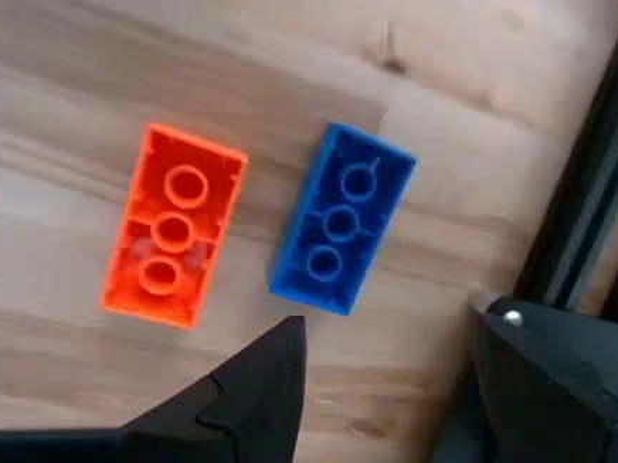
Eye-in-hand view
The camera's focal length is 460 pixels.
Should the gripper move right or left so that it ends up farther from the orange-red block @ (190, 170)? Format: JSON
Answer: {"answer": "right"}
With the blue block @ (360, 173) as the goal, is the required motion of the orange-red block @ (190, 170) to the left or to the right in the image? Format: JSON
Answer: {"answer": "right"}
